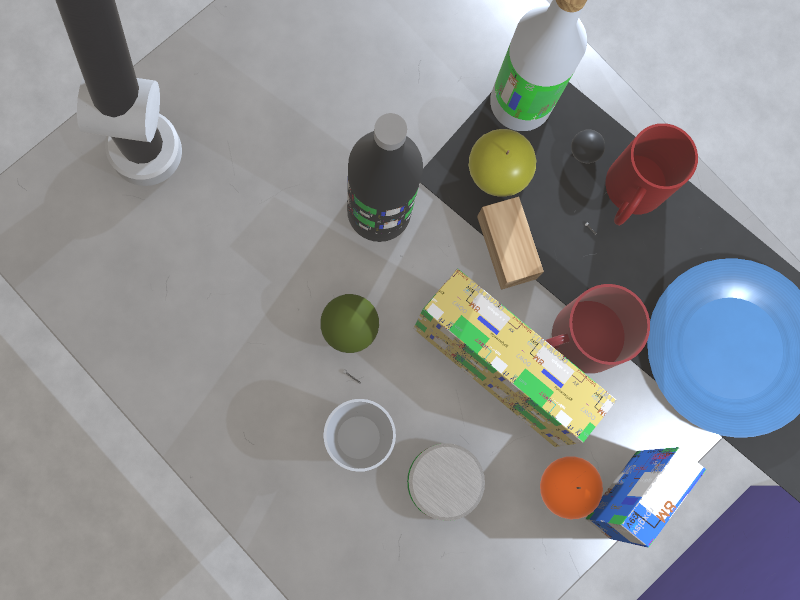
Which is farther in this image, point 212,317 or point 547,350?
point 212,317

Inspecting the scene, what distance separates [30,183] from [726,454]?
146.2 centimetres

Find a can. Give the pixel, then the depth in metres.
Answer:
[446,482], 1.187 metres

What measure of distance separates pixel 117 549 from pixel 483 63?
4.055 feet

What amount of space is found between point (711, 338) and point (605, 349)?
12.7 centimetres

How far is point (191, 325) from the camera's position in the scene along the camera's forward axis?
1235mm

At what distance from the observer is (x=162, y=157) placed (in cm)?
123.0

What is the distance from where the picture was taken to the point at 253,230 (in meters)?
1.257

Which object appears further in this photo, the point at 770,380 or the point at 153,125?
the point at 770,380

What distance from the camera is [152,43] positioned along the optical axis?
220.8cm

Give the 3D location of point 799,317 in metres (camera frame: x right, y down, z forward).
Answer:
(0.469, 0.021, 1.260)

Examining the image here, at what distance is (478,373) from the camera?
1186 millimetres

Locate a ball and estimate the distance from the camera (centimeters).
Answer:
[349, 323], 117.8 centimeters

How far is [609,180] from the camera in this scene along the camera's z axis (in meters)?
1.268

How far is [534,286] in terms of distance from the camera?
49.78 inches

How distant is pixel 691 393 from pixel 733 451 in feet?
3.187

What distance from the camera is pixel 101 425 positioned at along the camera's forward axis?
6.813 ft

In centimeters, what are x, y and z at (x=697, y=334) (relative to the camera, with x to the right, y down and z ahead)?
(34.9, 4.0, 125.8)

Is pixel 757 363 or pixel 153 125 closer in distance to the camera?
pixel 153 125
